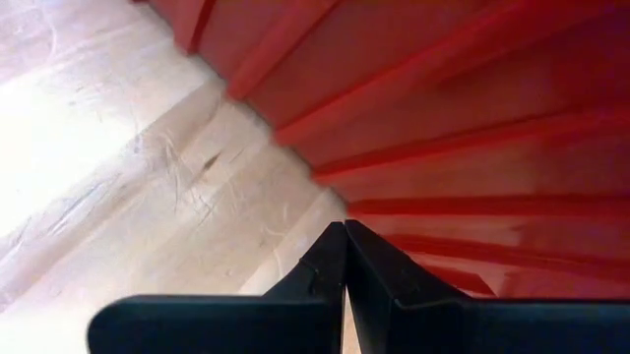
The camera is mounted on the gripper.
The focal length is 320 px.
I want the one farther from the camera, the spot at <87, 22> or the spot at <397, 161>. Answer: The spot at <87, 22>.
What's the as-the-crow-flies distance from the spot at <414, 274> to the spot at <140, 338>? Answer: Approximately 5.1 cm.
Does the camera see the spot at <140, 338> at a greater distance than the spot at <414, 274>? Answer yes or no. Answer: No.
